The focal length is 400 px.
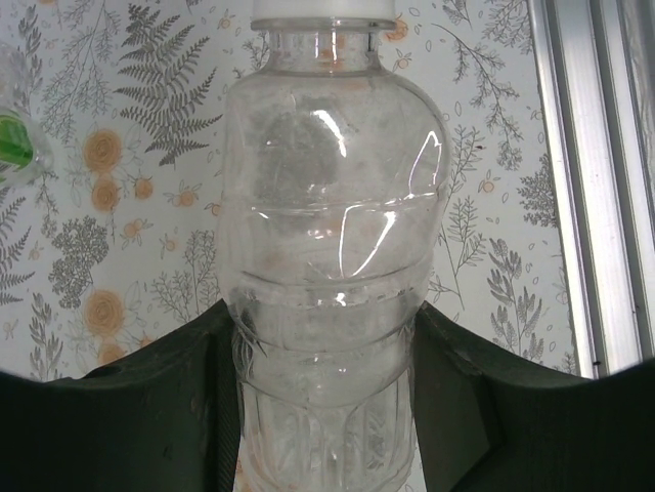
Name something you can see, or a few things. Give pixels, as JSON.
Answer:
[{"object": "white cap", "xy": [322, 12]}, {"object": "plain clear bottle", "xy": [328, 226]}]

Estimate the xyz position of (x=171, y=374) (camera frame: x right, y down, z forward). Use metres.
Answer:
(-0.029, 0.024, 0.075)

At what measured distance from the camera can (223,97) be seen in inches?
13.55

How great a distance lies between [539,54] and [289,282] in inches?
12.17

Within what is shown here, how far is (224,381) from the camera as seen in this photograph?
107 mm

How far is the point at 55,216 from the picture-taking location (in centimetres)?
37.1

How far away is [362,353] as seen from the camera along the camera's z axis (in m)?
0.093

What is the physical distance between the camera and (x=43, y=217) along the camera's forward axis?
373 millimetres

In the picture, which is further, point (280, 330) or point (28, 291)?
point (28, 291)

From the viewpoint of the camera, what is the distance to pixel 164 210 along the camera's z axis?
1.146 ft

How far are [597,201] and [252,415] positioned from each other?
0.291 meters

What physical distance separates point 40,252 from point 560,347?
44.8cm

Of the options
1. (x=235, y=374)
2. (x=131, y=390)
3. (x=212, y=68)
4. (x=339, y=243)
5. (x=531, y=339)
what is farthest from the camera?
(x=212, y=68)

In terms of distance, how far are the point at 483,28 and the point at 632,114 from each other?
12.4 cm

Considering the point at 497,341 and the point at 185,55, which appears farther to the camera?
the point at 185,55

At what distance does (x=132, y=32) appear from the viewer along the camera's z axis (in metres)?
0.365

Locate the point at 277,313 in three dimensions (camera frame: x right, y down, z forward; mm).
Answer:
(-10, 15, 90)

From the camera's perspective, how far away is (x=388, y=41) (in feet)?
1.048
